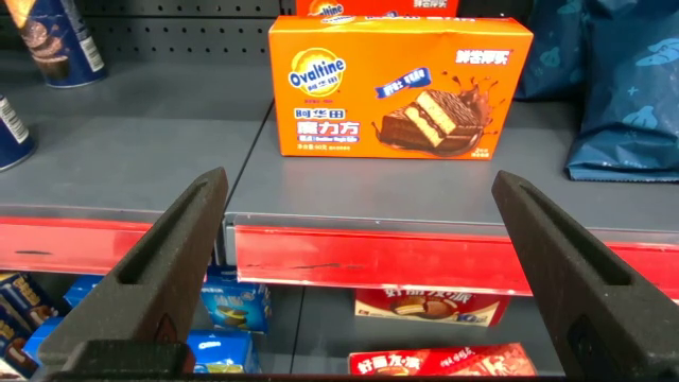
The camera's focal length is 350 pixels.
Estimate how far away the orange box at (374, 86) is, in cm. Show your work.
Physical size: about 18.3 cm
Opposite edges: (274, 85), (515, 89)
Apparent size = sqrt((515 - 274)^2 + (89 - 85)^2) = 241 px
Distance from the camera = focal length * physical size / apparent size = 350 * 18.3 / 241 = 26.6 cm
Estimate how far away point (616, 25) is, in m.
0.290
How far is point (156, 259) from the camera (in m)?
0.083
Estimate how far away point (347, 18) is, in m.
0.247
